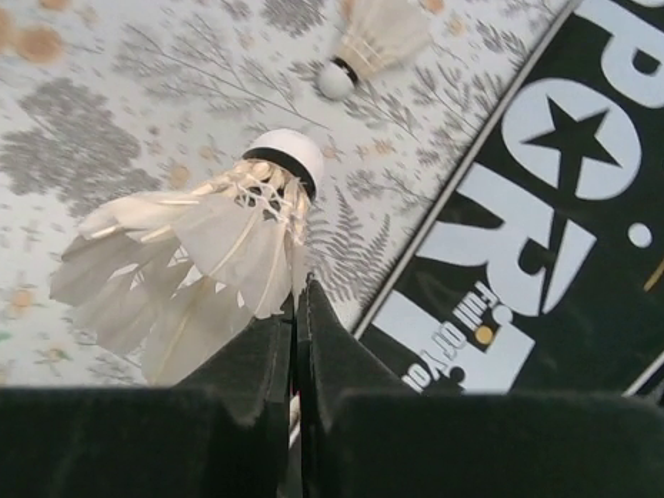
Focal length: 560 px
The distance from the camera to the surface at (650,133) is 43.4 cm.
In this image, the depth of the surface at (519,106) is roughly 43.4 cm.
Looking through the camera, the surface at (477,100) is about 44.7 cm away.
